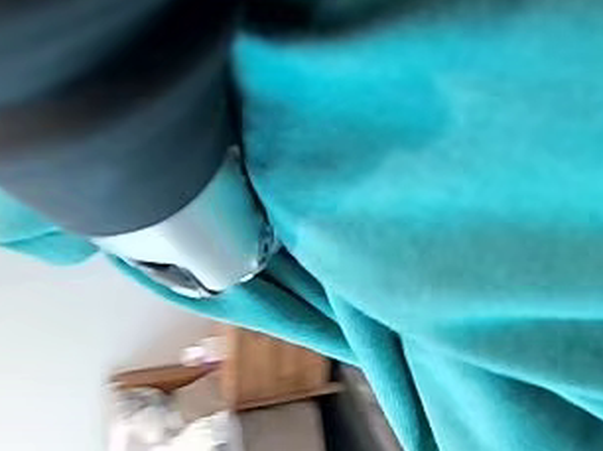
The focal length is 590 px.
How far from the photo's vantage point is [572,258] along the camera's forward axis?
7.8cm

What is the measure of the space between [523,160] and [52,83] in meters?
0.061

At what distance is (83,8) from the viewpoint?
0.068 meters

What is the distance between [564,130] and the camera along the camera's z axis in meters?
0.075

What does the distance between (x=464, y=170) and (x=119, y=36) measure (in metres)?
0.048

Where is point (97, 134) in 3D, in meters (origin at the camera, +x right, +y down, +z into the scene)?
(-0.028, -0.012, 0.082)

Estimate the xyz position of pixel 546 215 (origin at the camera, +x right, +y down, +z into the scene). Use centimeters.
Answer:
(3.2, -0.1, 7.8)

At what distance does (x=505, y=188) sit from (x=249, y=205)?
43 millimetres

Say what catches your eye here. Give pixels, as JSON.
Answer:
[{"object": "teal cloth", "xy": [594, 113]}]

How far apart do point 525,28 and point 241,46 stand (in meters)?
0.040

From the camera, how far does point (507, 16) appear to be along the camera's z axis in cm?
7.7

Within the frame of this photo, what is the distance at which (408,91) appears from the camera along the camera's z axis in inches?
3.12

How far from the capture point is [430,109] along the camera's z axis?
79 millimetres

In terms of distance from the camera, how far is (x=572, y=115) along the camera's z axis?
83 millimetres

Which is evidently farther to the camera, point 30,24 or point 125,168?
point 125,168

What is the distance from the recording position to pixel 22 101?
0.078 m
